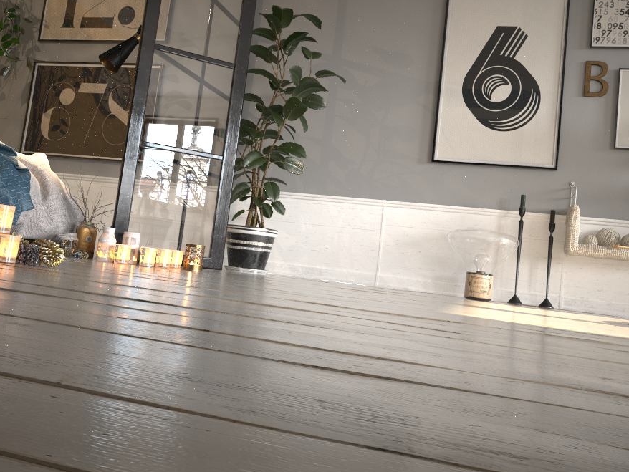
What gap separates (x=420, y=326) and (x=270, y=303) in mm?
412

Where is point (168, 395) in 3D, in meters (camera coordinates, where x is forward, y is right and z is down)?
(0.57, -0.13, 0.14)

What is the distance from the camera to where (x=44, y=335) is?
0.83m

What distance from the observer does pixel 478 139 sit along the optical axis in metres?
4.25

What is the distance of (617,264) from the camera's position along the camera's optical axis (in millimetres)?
3984

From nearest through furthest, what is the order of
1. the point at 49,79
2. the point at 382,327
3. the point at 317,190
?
the point at 382,327 → the point at 317,190 → the point at 49,79

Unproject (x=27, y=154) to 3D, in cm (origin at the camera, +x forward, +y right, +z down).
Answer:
(525, -240, -68)

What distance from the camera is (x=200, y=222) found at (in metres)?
3.63

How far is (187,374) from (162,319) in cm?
48

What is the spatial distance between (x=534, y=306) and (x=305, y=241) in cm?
159

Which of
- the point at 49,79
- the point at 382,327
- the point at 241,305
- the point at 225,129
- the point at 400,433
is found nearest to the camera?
the point at 400,433

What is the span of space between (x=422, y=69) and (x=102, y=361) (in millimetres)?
4075

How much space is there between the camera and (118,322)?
1.03 m

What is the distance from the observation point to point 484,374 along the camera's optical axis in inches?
36.5

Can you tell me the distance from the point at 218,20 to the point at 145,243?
137 cm

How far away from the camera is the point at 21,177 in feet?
10.6

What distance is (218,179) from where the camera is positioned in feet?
12.1

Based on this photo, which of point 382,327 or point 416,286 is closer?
point 382,327

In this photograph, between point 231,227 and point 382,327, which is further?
point 231,227

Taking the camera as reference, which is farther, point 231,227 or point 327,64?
point 327,64

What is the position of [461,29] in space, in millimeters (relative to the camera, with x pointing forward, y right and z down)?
(4325, 1025, -1440)

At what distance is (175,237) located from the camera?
3.57 metres

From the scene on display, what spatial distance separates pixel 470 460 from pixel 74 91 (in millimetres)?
5330
